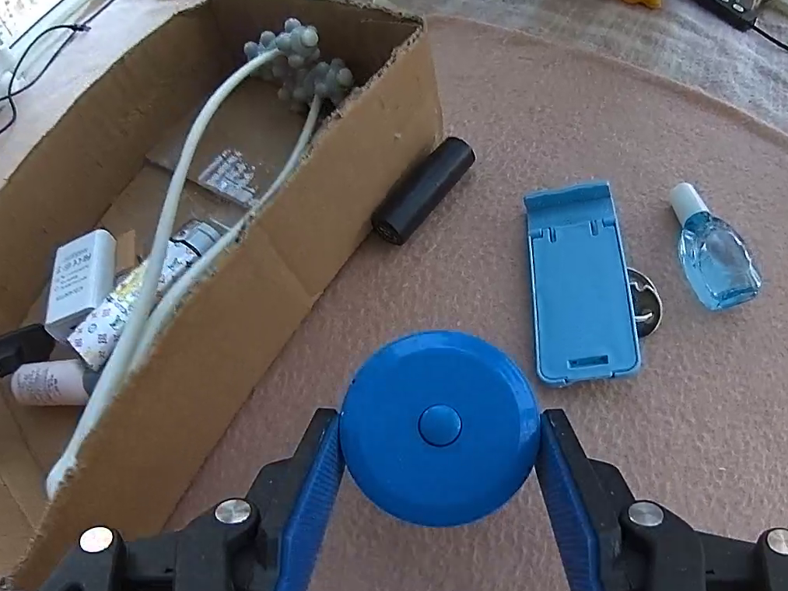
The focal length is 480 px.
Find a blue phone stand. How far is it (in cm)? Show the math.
Location: (580, 286)
Endpoints: (532, 291), (628, 276)
Size in the image = √((628 − 532)² + (291 − 276)²) = 97 px
True size ≈ 3.6 cm
Depth = focal length × true size / size in the image = 480 × 3.6 / 97 = 17.8 cm
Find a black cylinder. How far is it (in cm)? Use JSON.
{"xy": [425, 201], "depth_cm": 19.1}
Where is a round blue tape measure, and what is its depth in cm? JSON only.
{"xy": [436, 379], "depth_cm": 11.2}
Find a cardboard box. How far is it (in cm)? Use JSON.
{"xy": [312, 239], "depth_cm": 15.9}
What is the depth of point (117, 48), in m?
0.337
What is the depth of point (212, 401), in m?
0.148
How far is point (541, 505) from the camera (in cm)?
14.5
